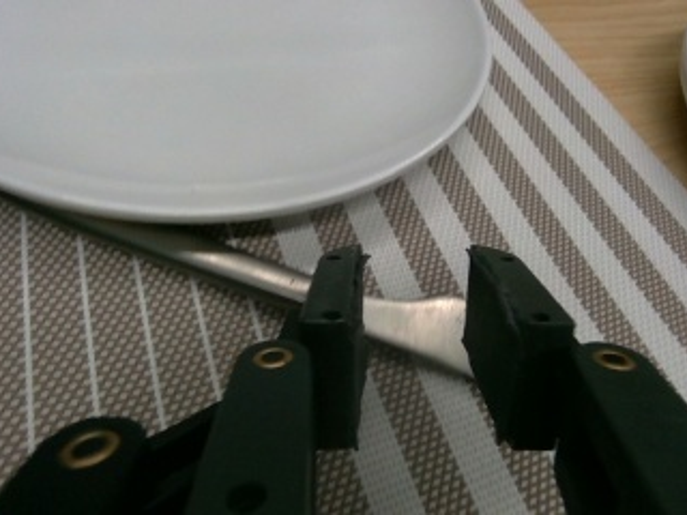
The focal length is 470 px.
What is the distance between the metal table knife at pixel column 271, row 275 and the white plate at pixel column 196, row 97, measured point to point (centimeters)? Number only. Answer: 7.6
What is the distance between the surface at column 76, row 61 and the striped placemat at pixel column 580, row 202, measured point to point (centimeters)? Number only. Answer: 17.7
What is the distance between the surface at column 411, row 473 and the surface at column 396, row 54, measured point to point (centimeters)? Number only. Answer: 14.8
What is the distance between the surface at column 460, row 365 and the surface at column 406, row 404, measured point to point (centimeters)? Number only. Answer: 1.8
